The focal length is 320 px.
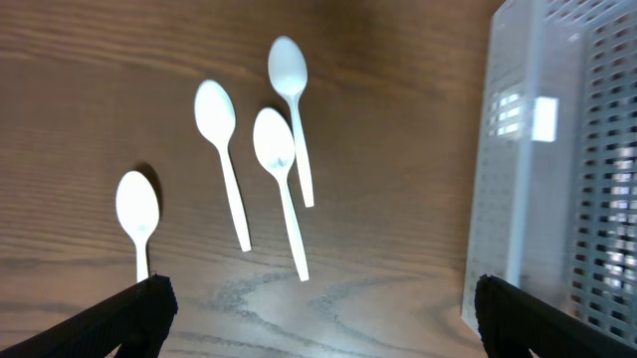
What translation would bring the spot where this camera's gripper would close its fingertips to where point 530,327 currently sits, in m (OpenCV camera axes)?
(0.047, -0.001, -0.026)

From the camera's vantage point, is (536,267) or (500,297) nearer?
(500,297)

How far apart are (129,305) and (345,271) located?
0.849ft

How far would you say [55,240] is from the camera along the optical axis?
303mm

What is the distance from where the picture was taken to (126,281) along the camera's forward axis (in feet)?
1.00

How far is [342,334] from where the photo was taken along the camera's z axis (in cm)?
31.7

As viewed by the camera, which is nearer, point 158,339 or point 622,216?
point 158,339

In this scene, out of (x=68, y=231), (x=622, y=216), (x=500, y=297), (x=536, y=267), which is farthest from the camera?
(x=536, y=267)

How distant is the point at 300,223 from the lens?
31.7cm

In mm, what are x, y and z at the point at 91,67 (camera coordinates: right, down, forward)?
(-222, -109, 309)

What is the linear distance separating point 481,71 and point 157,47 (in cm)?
32.6

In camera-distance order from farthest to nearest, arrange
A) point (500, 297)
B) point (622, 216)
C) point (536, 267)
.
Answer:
point (536, 267)
point (622, 216)
point (500, 297)

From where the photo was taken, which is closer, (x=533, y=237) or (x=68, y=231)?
(x=68, y=231)

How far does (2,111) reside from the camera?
0.30 m

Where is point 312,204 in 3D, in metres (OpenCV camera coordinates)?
(-0.009, 0.024, 0.318)

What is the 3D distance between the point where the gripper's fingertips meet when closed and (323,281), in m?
0.23

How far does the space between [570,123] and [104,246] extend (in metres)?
0.48

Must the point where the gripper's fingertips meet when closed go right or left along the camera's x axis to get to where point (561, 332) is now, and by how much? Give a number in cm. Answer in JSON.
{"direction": "right", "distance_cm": 4.9}

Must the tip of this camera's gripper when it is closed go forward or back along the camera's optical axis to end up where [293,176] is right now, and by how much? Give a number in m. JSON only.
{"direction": "forward", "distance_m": 0.222}

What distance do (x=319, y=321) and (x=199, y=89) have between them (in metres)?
0.26

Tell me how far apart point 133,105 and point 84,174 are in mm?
81

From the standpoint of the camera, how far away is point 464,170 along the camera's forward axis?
32.8 cm

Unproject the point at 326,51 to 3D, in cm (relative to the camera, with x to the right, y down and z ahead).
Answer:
(0.6, -12.9, 32.3)

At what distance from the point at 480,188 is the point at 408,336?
0.535 ft

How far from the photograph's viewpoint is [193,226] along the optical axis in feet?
1.02

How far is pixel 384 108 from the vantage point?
0.33 m

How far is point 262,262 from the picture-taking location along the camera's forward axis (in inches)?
12.36
